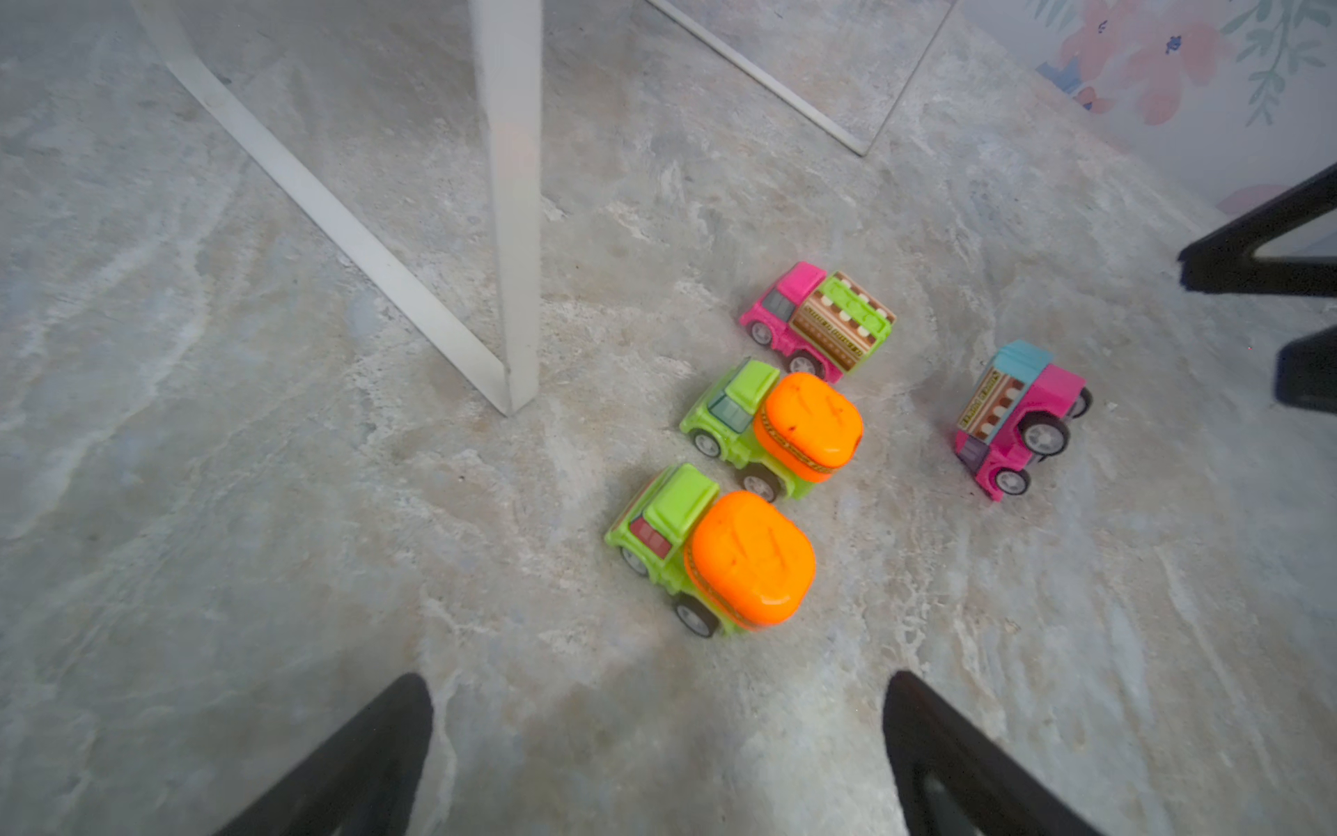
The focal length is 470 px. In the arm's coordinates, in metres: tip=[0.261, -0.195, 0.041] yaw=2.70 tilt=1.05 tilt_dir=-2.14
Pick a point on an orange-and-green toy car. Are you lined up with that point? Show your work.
Orange-and-green toy car: at (721, 550)
Going straight down, the gripper lands at: (625, 711)
Offset right in the image ≈ 0.016 m
Offset up in the image ≈ 0.030 m
Image right, in the arm's axes = (cos(yaw), sin(yaw)) = (cos(2.70), sin(2.70)) = (-0.904, 0.427)
Image up, in the arm's axes = (-sin(yaw), cos(yaw)) = (-0.427, -0.904)
Move = offset right × image right + offset up × image up = 0.016 × (-0.904, 0.427) + 0.030 × (-0.427, -0.904) = (-0.027, -0.020) m
New position = tip + move = (0.261, -0.195) + (-0.027, -0.020) = (0.234, -0.215) m
Distance to move = √((-0.027)² + (-0.020)²) = 0.034 m
Lined up (within 0.02 m)? 0.034 ≥ 0.02, so no
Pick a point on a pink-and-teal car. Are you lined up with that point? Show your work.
Pink-and-teal car: at (1033, 396)
Going straight down, the gripper lands at: (625, 711)
Offset right in the image ≈ 0.135 m
Offset up in the image ≈ 0.088 m
Image right, in the arm's axes = (cos(yaw), sin(yaw)) = (cos(2.70), sin(2.70)) = (-0.904, 0.427)
Image up, in the arm's axes = (-sin(yaw), cos(yaw)) = (-0.427, -0.904)
Move = offset right × image right + offset up × image up = 0.135 × (-0.904, 0.427) + 0.088 × (-0.427, -0.904) = (-0.160, -0.022) m
New position = tip + move = (0.261, -0.195) + (-0.160, -0.022) = (0.101, -0.217) m
Distance to move = √((-0.160)² + (-0.022)²) = 0.162 m
Lined up (within 0.02 m)? 0.162 ≥ 0.02, so no
